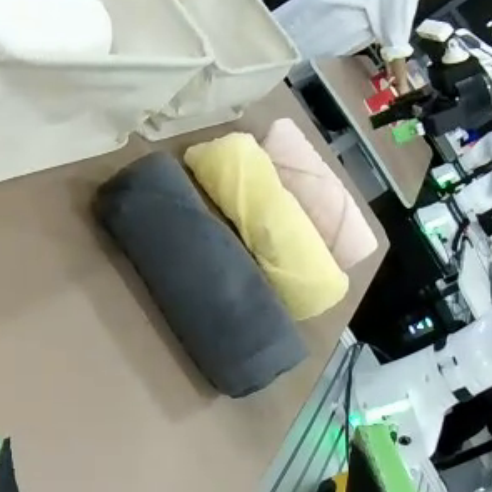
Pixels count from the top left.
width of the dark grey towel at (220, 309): 84 millimeters
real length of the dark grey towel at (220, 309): 205 millimeters
